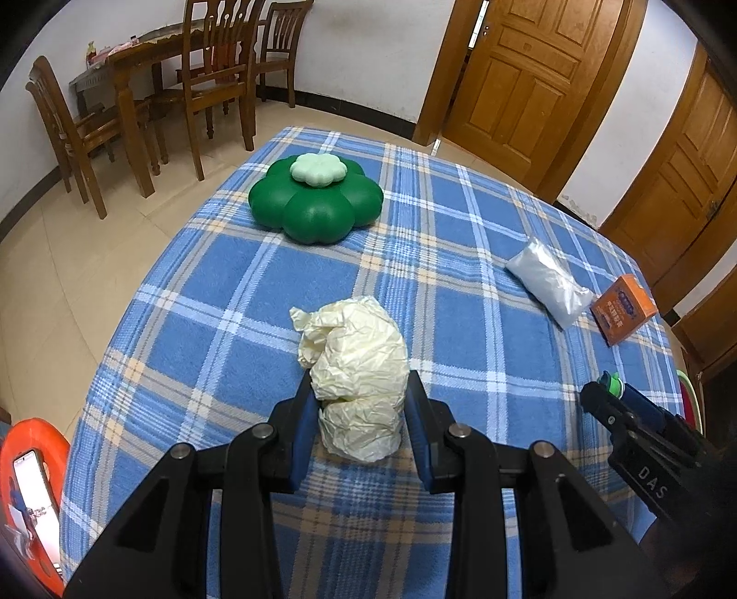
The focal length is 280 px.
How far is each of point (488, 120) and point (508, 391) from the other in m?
1.99

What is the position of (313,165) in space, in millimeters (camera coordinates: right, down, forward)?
(-35, -94, 173)

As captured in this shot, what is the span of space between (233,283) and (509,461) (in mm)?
161

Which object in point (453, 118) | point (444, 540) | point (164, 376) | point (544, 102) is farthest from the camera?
point (453, 118)

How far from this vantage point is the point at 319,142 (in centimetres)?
27.1

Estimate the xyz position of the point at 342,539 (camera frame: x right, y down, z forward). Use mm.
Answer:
(-10, 103, 93)

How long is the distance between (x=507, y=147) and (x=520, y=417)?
1.97 metres

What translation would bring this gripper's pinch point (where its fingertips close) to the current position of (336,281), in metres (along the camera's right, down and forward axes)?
(-0.017, -0.049, 0.038)

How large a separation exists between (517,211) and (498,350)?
7.38 inches

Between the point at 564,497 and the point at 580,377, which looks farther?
the point at 580,377

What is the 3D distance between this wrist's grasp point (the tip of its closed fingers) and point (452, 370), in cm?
5.2

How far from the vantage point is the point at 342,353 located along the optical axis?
0.10 metres

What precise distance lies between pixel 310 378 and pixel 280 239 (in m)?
0.11

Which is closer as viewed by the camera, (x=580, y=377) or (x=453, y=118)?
(x=580, y=377)

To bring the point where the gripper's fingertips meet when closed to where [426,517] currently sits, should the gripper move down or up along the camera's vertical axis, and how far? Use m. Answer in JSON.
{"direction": "down", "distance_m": 0.065}

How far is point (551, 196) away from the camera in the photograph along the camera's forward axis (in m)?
1.36

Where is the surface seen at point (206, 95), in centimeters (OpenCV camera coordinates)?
(-66.0, -87.3, 79.6)

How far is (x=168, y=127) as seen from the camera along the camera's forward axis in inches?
55.30

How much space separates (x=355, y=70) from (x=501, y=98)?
0.96 meters

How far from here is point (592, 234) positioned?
29.4 cm

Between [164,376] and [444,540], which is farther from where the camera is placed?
[164,376]

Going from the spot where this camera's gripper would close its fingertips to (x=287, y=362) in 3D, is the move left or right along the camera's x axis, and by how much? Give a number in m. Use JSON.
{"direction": "left", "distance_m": 0.038}

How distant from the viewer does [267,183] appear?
173mm

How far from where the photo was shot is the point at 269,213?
0.558ft

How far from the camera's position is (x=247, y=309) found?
147mm

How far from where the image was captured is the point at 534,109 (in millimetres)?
1221

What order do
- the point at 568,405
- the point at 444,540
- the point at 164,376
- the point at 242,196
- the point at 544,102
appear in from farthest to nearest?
the point at 544,102 > the point at 242,196 > the point at 568,405 > the point at 164,376 > the point at 444,540
